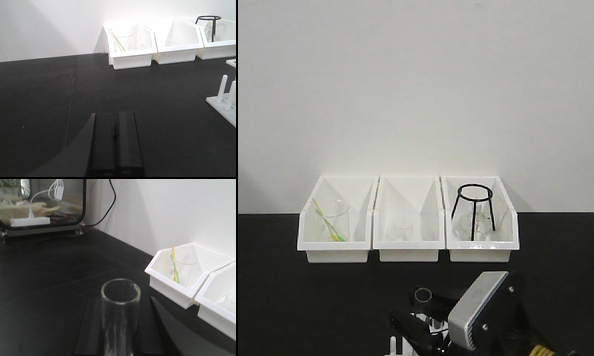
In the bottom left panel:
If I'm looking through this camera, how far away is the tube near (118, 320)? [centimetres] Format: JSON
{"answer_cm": 9.1}

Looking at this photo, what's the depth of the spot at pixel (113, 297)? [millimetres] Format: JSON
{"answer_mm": 99}

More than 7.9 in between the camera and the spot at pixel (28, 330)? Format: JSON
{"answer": true}

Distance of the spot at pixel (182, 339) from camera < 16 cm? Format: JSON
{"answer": true}

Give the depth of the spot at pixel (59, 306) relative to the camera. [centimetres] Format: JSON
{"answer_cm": 46.9}

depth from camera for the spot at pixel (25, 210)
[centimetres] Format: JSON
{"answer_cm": 84.0}

